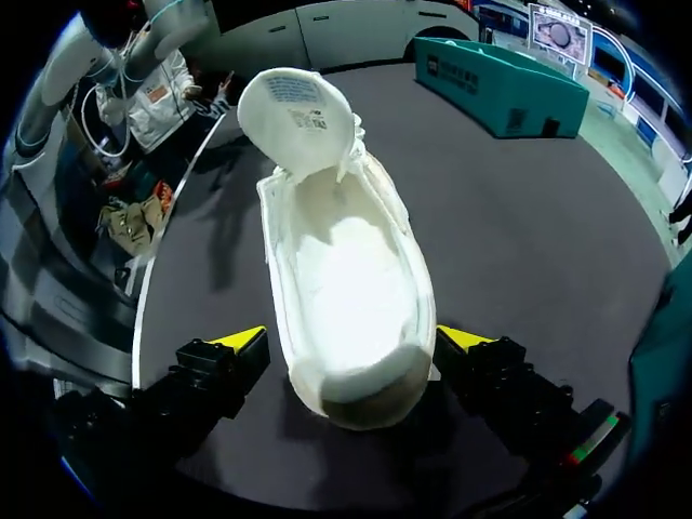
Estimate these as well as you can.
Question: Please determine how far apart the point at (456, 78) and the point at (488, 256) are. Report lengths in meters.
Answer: 0.390m

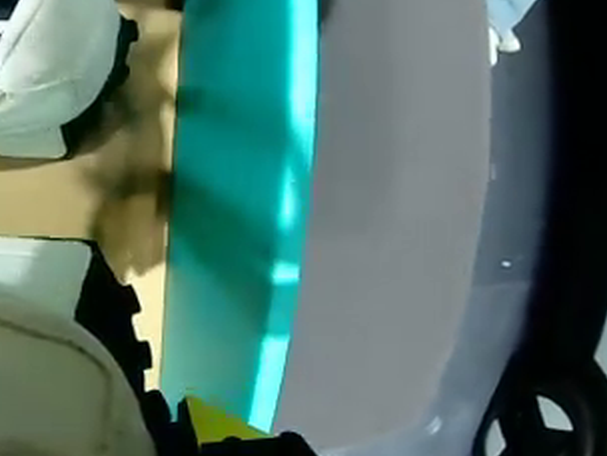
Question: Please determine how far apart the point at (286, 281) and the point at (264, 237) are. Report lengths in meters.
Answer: 0.014m

